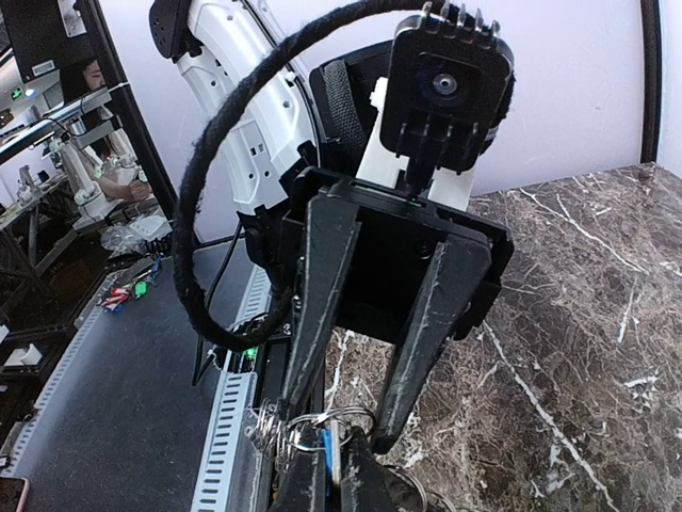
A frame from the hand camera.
If I'm looking through this camera, how far away is the surface at (612,475), in mm? Number only.
198

Order the surface at (190,383) and the surface at (510,364) by distance to the camera: which is closest?
surface at (510,364)

What is the true 3D distance from the surface at (190,383) to the surface at (612,475), in mm? Number only.
457

Please report the distance between the lens and the surface at (616,296). Measure in mm. Number only.
339

The surface at (62,472) is it farther from camera than the surface at (423,320)? True or false?
True.

